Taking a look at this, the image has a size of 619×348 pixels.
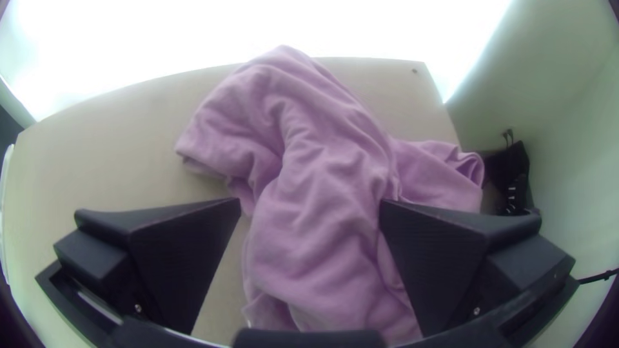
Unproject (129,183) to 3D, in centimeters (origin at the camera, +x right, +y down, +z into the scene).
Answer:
(-17.4, 3.4, 16.0)

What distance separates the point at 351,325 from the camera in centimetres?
7.2

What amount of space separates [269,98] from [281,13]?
29.6cm

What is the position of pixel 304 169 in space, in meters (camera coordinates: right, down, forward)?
(-0.003, 0.010, 0.105)

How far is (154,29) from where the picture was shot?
32.9cm

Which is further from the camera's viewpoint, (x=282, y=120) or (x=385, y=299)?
(x=282, y=120)

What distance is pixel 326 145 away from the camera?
11.5 centimetres

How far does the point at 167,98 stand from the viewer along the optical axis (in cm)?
20.2

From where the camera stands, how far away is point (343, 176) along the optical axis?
0.329 ft

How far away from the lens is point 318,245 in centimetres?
8.7

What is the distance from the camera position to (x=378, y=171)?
0.103m

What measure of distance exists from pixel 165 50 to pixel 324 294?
1.471ft

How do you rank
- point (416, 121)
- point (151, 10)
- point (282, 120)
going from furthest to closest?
point (151, 10) → point (416, 121) → point (282, 120)

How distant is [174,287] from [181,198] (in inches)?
4.87

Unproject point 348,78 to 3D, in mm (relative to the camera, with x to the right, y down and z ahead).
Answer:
(37, -68, 208)

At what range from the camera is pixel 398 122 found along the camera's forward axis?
186 mm

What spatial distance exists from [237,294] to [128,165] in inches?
6.41

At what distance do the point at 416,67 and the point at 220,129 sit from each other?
21.0 cm

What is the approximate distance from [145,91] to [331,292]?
0.912ft

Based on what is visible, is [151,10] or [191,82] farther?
[151,10]

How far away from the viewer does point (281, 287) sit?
0.080 metres

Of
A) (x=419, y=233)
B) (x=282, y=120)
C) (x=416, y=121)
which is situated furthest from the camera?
(x=416, y=121)

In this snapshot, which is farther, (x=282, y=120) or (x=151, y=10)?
(x=151, y=10)
